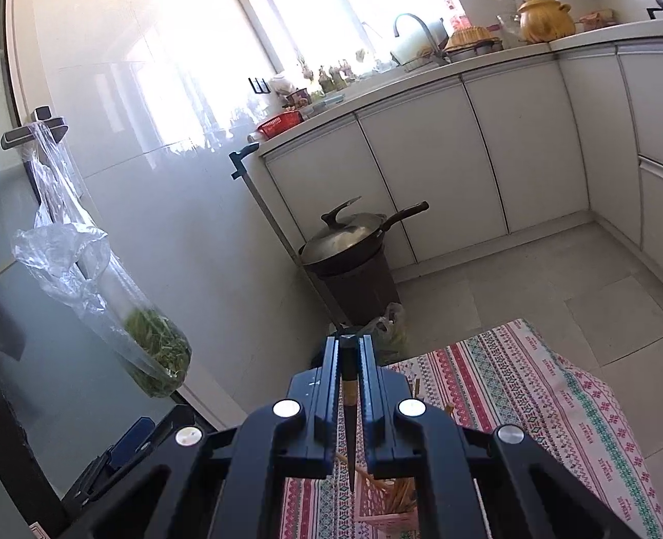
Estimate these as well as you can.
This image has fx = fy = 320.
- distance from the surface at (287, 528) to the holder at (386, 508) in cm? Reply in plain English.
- Measured in 3D, the distance from the surface at (287, 528) to the holder at (386, 508) is 19.5 cm.
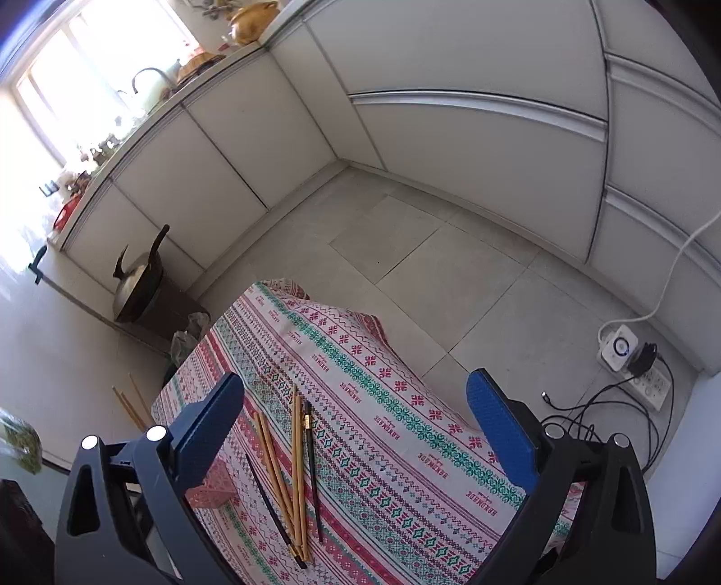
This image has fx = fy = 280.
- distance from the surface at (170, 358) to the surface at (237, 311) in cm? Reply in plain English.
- Measured in 3D, the distance from the surface at (170, 358) to the surface at (237, 311) is 61.1 cm.
